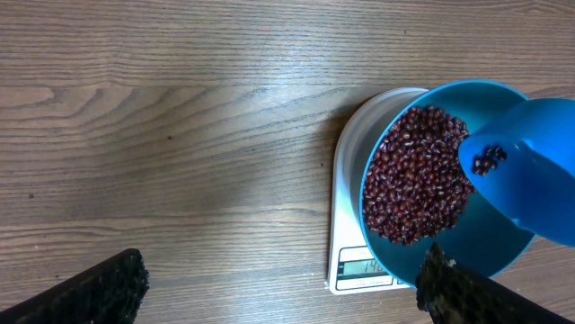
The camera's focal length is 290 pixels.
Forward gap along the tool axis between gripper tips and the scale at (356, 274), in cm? 16.1 cm
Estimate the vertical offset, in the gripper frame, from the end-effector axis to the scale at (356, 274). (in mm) down 177 mm
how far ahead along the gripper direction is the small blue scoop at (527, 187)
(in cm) 8.2 cm
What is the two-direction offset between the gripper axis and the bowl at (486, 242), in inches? right 7.1 in, then down 4.2 in
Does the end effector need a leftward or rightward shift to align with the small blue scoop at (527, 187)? right
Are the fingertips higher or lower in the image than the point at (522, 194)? lower
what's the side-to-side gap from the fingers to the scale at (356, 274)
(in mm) right 75 mm
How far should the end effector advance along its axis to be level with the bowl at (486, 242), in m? 0.133 m
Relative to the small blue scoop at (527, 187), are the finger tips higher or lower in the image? lower
